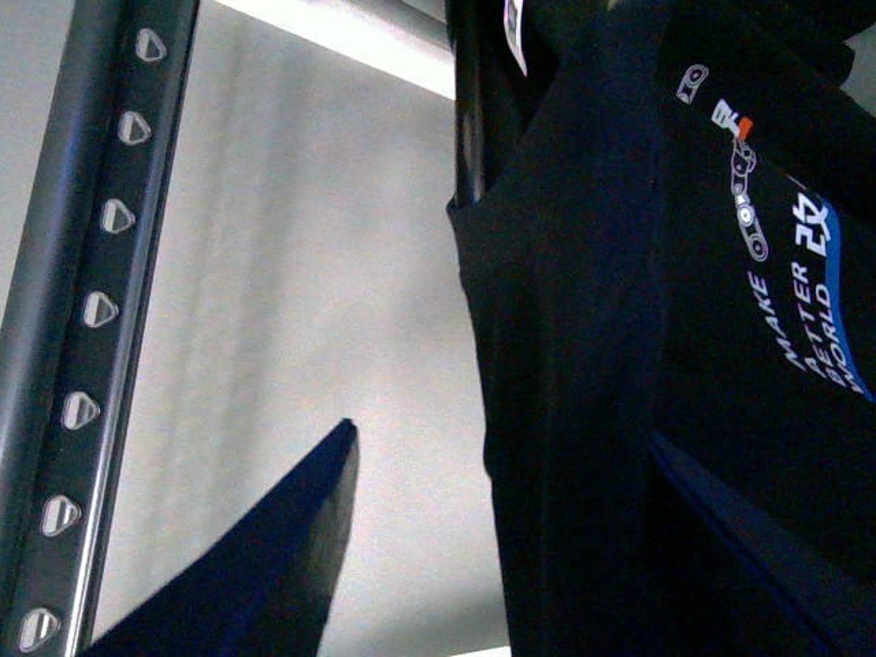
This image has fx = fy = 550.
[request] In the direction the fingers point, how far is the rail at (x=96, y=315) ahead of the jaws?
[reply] 18.2 cm
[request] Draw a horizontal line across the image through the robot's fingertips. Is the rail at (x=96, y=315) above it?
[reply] Yes
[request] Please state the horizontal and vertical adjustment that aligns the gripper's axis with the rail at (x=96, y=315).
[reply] Left 19.3 cm, then down 6.7 cm
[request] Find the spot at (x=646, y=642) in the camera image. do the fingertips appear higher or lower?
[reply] Higher
